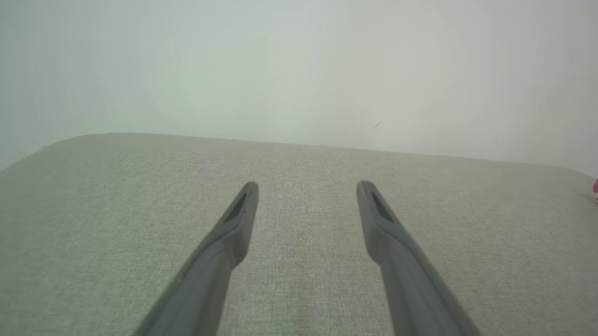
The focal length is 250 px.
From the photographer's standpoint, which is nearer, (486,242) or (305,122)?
(486,242)

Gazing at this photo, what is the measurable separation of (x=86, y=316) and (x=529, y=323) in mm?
313

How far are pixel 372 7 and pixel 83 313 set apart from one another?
57.5 centimetres

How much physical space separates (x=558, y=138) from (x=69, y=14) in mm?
1140

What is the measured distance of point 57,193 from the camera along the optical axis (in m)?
0.243

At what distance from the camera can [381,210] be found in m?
0.087

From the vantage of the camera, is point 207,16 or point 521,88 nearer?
point 207,16

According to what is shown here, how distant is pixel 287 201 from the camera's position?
0.256 metres

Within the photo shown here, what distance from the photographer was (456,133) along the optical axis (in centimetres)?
59.4

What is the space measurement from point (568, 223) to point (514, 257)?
0.142 metres

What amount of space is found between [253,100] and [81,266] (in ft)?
1.377

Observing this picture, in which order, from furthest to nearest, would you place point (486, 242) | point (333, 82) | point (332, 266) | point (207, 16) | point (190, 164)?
point (333, 82) → point (207, 16) → point (190, 164) → point (486, 242) → point (332, 266)

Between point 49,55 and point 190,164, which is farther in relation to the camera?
point 49,55

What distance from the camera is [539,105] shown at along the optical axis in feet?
1.879

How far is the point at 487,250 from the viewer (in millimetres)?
224

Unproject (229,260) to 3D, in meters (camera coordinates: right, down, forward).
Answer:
(-0.022, 0.030, 0.078)

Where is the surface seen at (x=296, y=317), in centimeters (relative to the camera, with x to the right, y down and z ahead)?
(-0.2, 10.0, 15.8)

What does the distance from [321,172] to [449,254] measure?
0.166 m

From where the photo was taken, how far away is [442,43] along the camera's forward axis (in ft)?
1.638

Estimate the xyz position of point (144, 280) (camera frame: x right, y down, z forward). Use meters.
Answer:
(-0.110, 0.080, 0.169)

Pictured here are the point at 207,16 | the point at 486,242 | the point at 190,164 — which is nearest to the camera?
the point at 486,242

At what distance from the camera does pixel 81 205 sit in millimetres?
229

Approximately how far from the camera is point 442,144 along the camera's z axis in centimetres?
60.4
